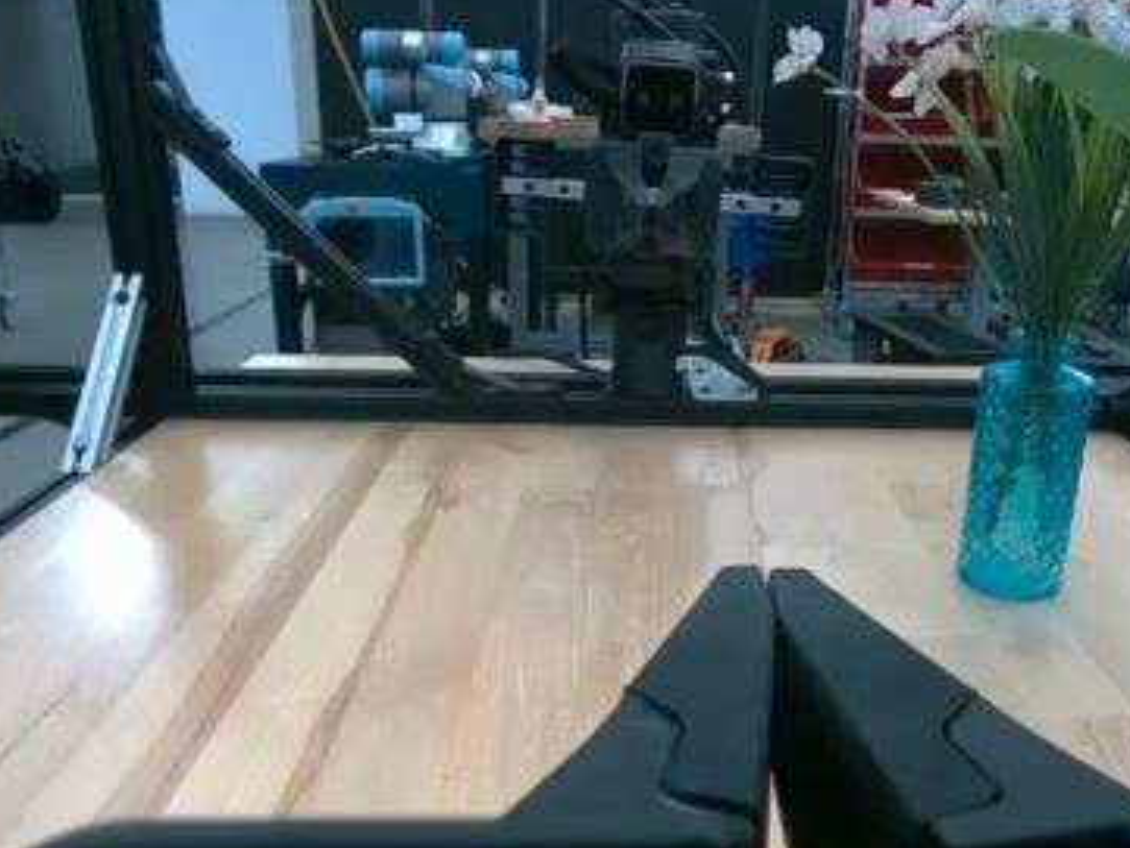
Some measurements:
the blue vase long side ... 131 mm
the blue vase aperture needed ... 52 mm
